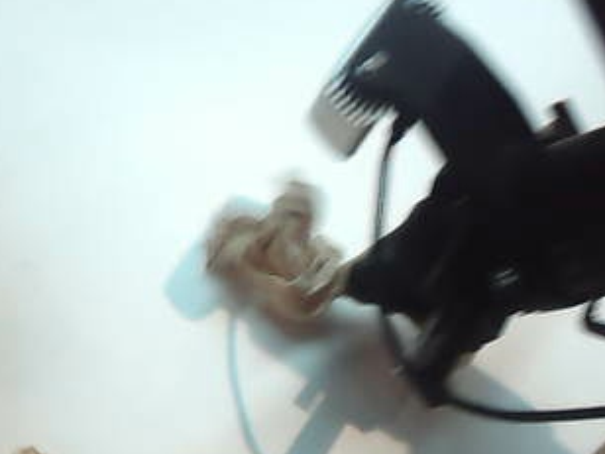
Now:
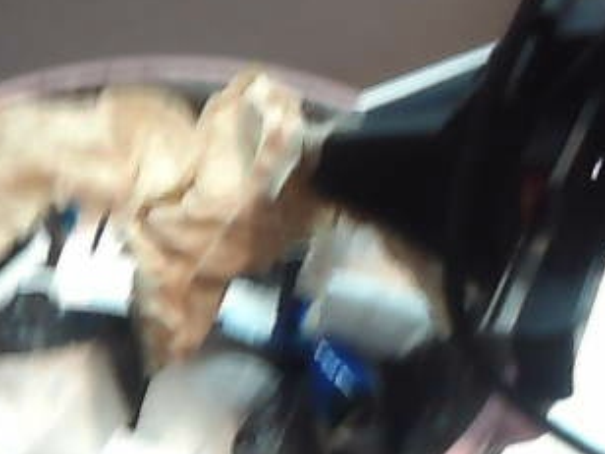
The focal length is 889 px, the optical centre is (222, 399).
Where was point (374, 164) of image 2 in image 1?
moved
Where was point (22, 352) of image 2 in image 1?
out of view
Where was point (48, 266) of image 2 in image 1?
out of view
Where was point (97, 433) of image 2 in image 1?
out of view
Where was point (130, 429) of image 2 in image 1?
out of view
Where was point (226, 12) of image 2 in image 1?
out of view
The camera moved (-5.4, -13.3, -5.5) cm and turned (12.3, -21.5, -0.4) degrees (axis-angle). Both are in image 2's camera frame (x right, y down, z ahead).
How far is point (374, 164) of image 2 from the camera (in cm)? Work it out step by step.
Same point in image 1: it moved, so can't triangulate
Depth ≈ 24.1 cm
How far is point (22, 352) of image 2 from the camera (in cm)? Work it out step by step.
Same point in image 1: out of view, so can't triangulate
Depth ≈ 30.6 cm
